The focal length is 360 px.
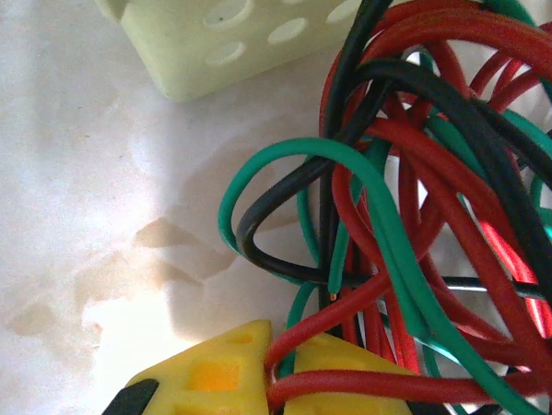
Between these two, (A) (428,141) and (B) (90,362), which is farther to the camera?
(B) (90,362)

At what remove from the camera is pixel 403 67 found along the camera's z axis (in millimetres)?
61

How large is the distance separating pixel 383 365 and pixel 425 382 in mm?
15

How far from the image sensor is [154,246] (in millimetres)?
93

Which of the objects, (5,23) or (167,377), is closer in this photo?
(167,377)

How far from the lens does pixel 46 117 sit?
0.299ft

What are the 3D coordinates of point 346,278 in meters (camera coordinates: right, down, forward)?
(0.017, 0.017, 0.087)

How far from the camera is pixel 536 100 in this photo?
111 millimetres

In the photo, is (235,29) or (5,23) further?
(5,23)

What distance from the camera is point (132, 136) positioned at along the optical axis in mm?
94

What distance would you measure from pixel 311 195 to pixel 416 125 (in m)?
0.038

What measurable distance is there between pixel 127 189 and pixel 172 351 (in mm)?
43

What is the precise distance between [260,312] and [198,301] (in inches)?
0.64

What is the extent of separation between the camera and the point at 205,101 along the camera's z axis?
0.319 ft

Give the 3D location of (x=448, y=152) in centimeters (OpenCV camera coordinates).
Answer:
(2.9, -0.9, 6.1)

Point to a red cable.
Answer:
(354, 388)

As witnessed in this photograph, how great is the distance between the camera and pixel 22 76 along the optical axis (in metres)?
0.091

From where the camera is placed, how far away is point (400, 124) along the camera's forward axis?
0.065 metres
